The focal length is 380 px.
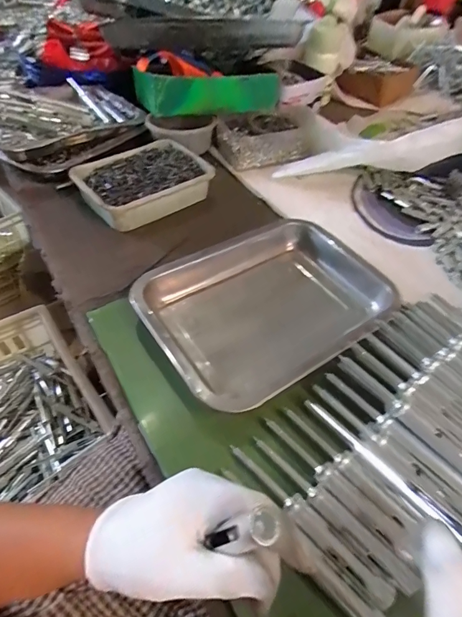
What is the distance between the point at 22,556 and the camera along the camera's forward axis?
25.8 centimetres

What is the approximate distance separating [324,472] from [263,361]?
5.34 inches

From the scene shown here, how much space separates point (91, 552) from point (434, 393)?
0.287 meters

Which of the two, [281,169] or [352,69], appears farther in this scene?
[352,69]

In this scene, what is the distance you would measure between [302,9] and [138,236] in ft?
2.323

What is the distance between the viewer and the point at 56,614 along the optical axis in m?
0.349

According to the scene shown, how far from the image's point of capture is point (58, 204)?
21.41 inches

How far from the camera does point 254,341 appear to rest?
426 millimetres

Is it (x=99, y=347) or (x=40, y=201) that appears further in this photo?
(x=40, y=201)

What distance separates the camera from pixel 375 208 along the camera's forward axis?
0.580 meters

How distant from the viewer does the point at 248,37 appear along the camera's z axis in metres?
0.562

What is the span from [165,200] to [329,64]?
0.481 meters

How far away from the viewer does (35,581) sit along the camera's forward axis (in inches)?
10.19

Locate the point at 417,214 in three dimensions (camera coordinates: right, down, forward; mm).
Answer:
(277, -140, 565)

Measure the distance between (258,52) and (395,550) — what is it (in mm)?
843

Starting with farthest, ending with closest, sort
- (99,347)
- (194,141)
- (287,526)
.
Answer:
(194,141) → (99,347) → (287,526)

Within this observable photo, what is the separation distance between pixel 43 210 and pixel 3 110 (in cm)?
20.8

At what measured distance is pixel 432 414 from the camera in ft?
1.025

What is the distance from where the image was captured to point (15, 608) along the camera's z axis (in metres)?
0.348

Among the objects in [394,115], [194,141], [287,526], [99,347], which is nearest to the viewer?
[287,526]

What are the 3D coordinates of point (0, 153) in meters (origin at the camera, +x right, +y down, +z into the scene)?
(-0.321, -0.215, 0.529)

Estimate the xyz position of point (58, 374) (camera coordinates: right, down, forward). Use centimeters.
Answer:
(-34.3, 13.2, 75.5)

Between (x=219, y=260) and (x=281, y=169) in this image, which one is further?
(x=281, y=169)
